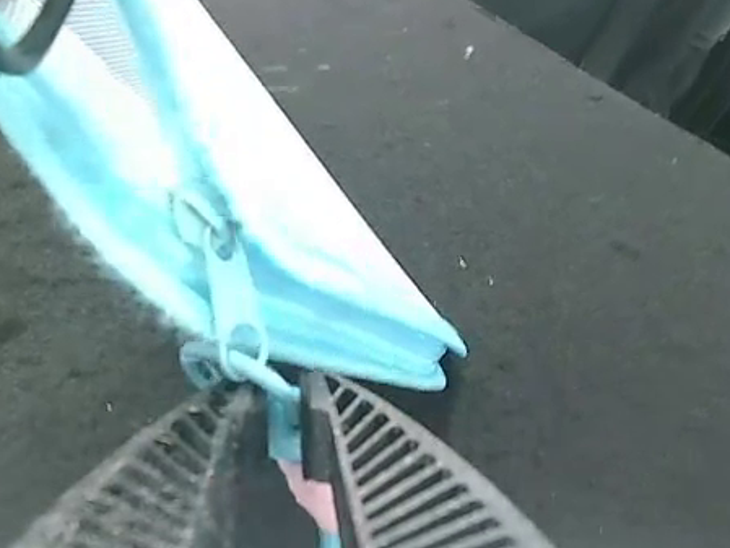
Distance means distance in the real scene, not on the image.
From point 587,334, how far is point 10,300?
22.7 cm

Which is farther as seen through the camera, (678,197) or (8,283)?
(678,197)

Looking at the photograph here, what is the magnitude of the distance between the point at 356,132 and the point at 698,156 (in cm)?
20.1

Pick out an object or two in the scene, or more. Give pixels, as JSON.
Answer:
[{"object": "zip slider", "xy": [213, 246]}, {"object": "blue zip pull cord", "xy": [283, 430]}]

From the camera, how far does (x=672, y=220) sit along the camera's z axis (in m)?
0.377

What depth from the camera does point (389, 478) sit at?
0.106 m

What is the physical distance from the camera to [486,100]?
1.346ft

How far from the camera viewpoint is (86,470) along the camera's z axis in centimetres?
22.8

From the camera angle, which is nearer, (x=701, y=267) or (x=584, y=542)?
(x=584, y=542)

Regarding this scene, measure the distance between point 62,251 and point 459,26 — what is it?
11.35 inches

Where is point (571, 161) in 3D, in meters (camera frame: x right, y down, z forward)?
(0.109, -0.059, 0.389)

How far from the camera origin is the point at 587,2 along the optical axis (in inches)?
30.95

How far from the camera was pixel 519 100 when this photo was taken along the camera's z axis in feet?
1.370

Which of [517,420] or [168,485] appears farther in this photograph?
[517,420]

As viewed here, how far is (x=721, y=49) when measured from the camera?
939 millimetres

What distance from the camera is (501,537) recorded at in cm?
9.4

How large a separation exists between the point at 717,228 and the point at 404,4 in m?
0.228

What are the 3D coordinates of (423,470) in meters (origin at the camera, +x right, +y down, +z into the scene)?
(0.009, 0.029, 0.107)
